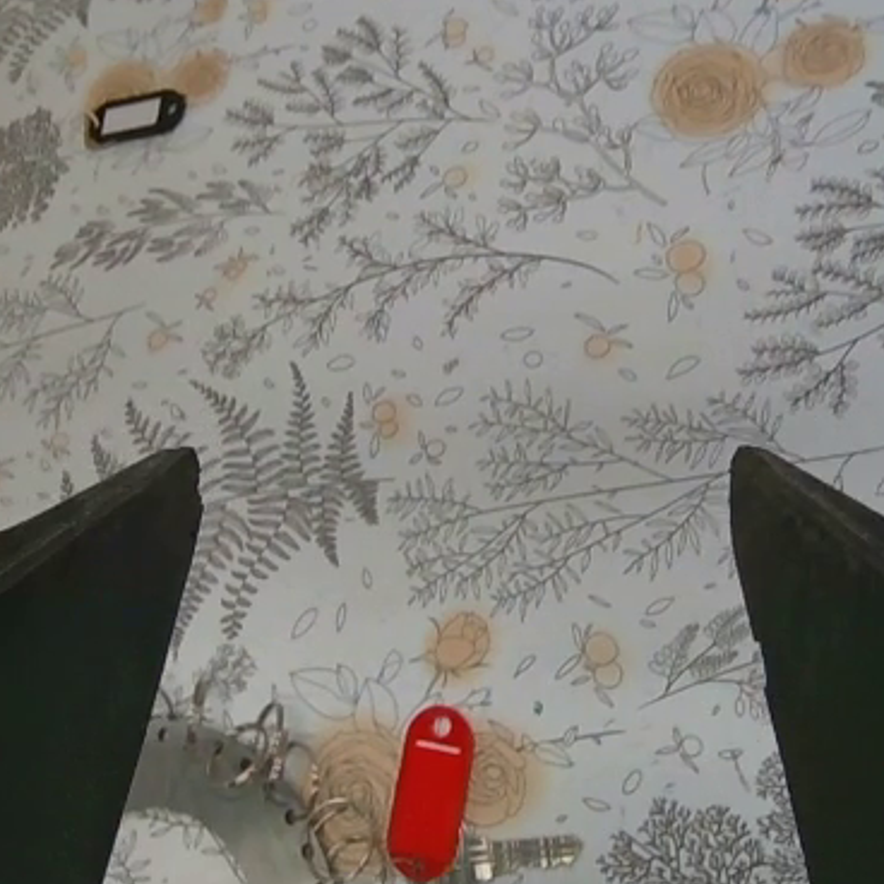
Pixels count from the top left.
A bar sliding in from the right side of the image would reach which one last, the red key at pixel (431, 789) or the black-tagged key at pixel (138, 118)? the black-tagged key
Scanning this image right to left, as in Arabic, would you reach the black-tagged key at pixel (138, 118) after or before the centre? after
